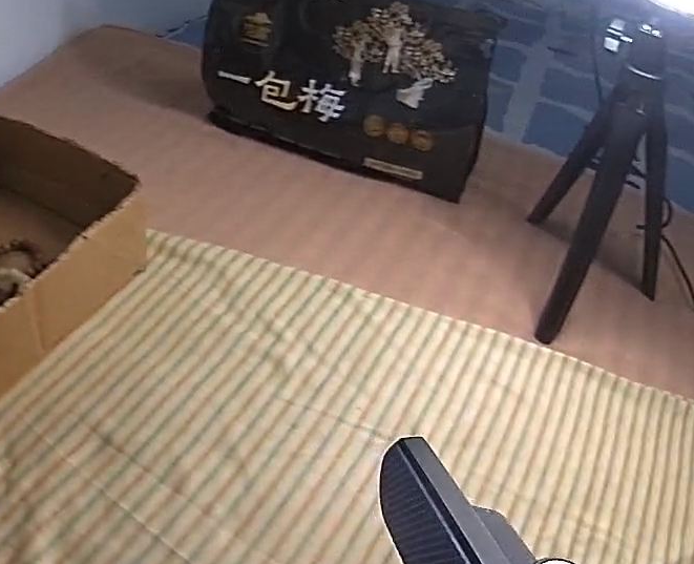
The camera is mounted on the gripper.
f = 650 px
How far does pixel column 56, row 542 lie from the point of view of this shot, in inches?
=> 9.8 inches.
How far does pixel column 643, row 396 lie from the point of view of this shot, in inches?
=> 14.6 inches.
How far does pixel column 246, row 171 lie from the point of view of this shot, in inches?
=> 19.5 inches.
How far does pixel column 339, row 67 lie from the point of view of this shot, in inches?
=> 18.9 inches.
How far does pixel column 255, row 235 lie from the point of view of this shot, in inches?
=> 17.2 inches.
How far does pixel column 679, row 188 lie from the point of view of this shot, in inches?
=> 24.2 inches.
